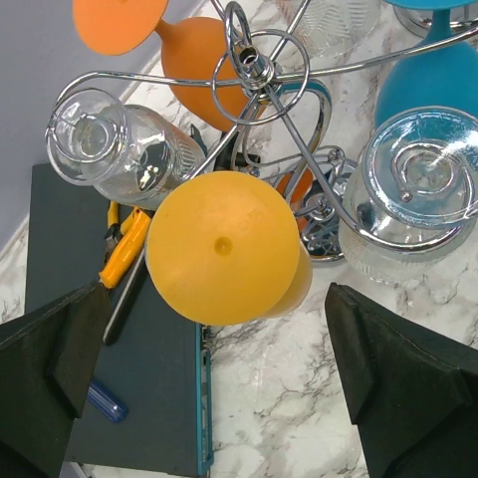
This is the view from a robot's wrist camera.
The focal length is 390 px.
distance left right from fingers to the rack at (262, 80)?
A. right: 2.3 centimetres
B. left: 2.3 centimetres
A
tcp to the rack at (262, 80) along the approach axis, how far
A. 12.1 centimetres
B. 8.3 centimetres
A
